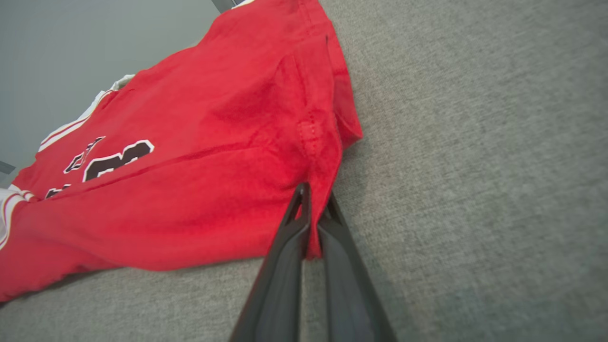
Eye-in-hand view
Question: Depth to pixel 446,127, please. Answer in inches. Roughly is fine. Tell me briefly.
Answer: In camera coordinates, pixel 446,127 has a depth of 4in.

Question: Looking at this photo, is pixel 530,295 or pixel 82,250 farther from where the picture was taken? Answer in a sentence.
Answer: Comparing how far pixel 530,295 and pixel 82,250 are from the camera, the farther is pixel 82,250.

Question: how far is it pixel 162,158 to pixel 203,213
Answer in inches. Roughly is fine. Answer in a sentence.
Answer: The actual distance between pixel 162,158 and pixel 203,213 is close to 2in.

Question: quick check: pixel 162,158 or pixel 203,213 closer to cam? Answer in a sentence.
Answer: Measured from the camera, the closer of pixel 162,158 and pixel 203,213 is pixel 203,213.

Question: What's the distance to pixel 299,173 from the camera position in inches? Roughly is fine. Tell me briefly.
Answer: The camera is separated from pixel 299,173 by 4in.

Question: Estimate the distance between the camera and pixel 360,134. Answer in inches. Roughly is fine. Tell me briefly.
Answer: In camera coordinates, pixel 360,134 has a depth of 4in.

